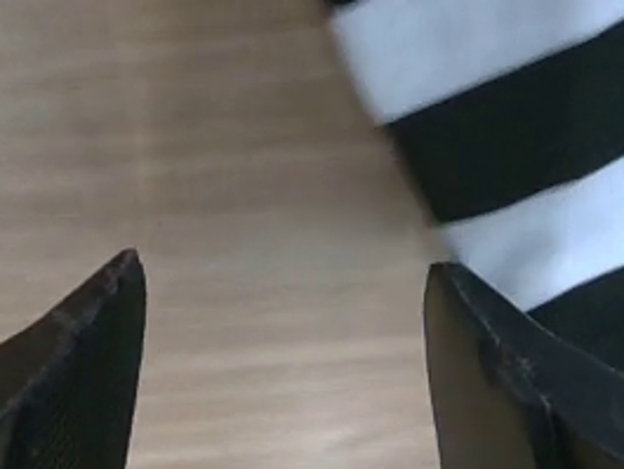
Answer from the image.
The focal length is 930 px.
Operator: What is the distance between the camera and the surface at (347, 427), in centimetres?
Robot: 18.7 cm.
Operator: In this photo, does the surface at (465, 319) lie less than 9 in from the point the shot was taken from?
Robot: Yes.
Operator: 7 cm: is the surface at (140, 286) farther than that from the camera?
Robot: Yes.
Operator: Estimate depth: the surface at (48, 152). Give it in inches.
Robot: 5.9 in.
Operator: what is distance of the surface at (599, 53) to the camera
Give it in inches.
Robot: 5.5 in.
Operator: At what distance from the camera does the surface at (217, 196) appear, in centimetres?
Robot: 15.8 cm.
